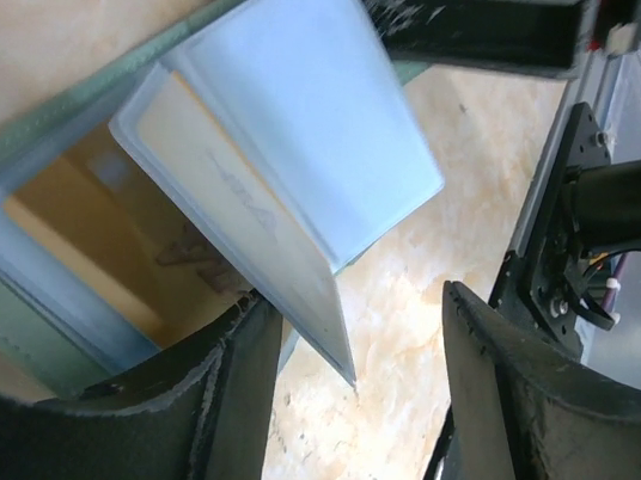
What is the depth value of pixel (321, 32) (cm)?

16.3 centimetres

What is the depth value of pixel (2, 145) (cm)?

13.4 centimetres

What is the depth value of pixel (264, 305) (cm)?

12.8 centimetres

